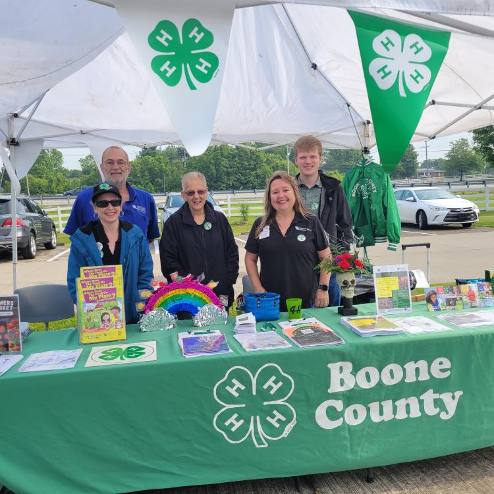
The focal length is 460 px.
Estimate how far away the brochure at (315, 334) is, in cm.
235.4
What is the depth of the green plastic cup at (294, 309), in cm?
263.3
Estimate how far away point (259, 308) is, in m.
2.629
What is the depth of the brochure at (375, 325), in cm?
240.4
